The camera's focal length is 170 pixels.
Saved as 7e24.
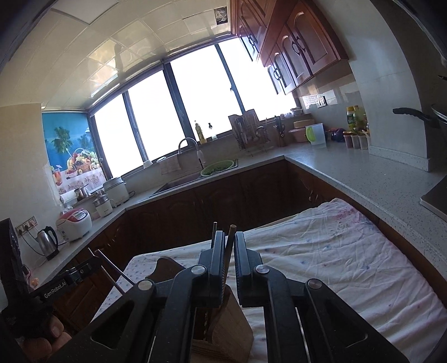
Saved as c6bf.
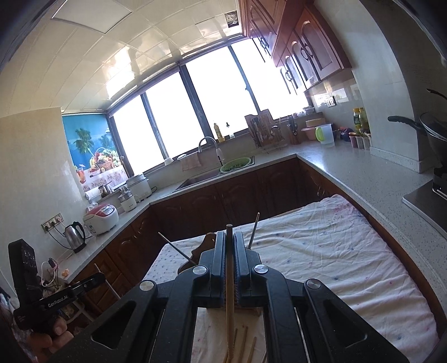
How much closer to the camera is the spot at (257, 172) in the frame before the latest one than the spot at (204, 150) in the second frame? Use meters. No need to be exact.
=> 0.7 meters
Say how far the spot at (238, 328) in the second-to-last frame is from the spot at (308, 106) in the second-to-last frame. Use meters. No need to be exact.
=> 1.9 meters
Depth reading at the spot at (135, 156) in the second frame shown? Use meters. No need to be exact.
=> 2.2 meters
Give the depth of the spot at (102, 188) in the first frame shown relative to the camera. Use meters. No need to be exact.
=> 1.8 meters
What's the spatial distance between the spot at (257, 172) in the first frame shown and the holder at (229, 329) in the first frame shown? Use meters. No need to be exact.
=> 1.1 meters
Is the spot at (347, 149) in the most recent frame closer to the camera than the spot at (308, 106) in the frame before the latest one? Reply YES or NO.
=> YES
